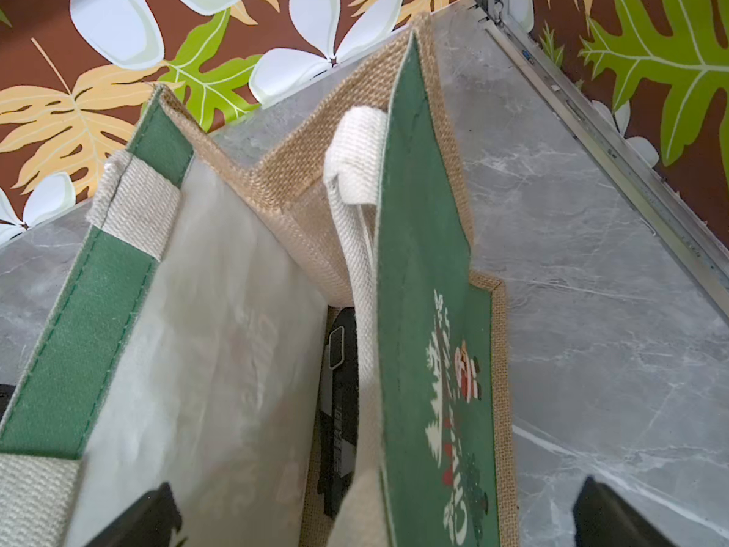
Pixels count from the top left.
**What distance separates the black cutter at x=337, y=397 from the camera? Answer in centimeters. Answer in a sentence.**
The black cutter at x=337, y=397 has a depth from the camera of 33.4 cm.

**How far from the camera would you say the spot at pixel x=698, y=291 is? Answer in centimeters. Answer in a sentence.**
Seen from the camera, the spot at pixel x=698, y=291 lies at a depth of 31.3 cm.

**Does the camera see the spot at pixel x=708, y=519 from a shorter distance than the spot at pixel x=29, y=105? Reply YES or NO.**
YES

**What distance is the spot at pixel x=594, y=80 from the camera at? Answer in centimeters. Answer in a sentence.**
As far as I can tell, the spot at pixel x=594, y=80 is 45.0 cm from the camera.

**need distance the spot at pixel x=622, y=420 to the black cutter at x=337, y=397
Answer in centimeters. Answer in a sentence.**
The distance separating the spot at pixel x=622, y=420 and the black cutter at x=337, y=397 is roughly 21.0 cm.

**how about the spot at pixel x=622, y=420, is it farther than 50 cm from the camera
Reply YES or NO.**
NO

